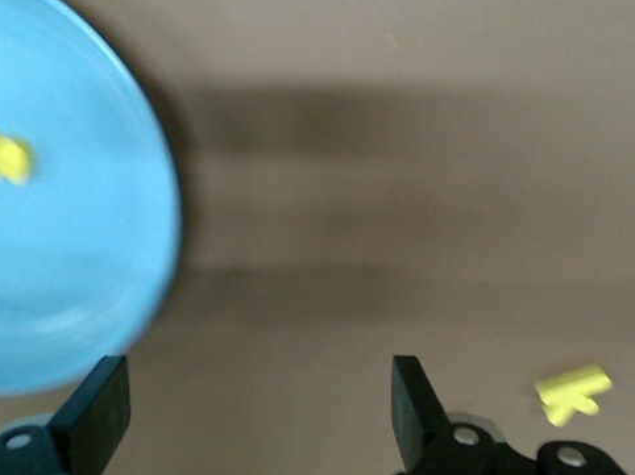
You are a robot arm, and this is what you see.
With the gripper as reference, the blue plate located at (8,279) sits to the left.
